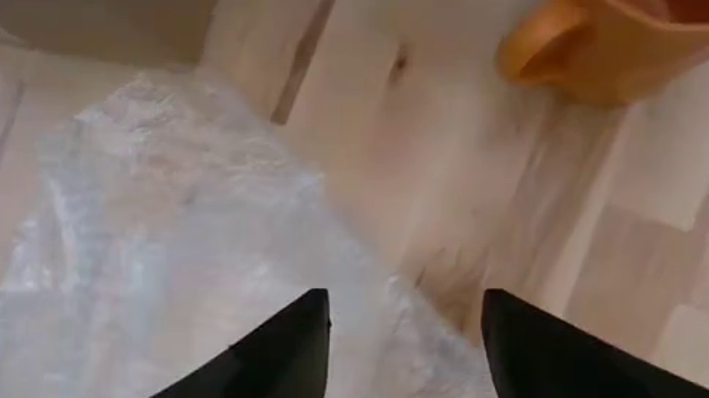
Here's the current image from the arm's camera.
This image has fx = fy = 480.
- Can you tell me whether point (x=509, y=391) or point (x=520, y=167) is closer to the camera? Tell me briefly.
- Point (x=509, y=391), it seems.
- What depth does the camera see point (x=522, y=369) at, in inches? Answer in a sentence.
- I'd say 3.2 inches.
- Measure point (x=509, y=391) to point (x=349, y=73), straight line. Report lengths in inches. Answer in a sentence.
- They're about 8.7 inches apart.
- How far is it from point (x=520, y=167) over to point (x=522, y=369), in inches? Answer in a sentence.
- My estimate is 7.3 inches.
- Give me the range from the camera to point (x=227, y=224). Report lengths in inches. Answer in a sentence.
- The depth is 10.9 inches.
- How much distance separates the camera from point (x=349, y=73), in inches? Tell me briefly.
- About 10.9 inches.
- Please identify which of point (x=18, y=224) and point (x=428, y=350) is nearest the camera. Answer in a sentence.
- I'd say point (x=428, y=350).
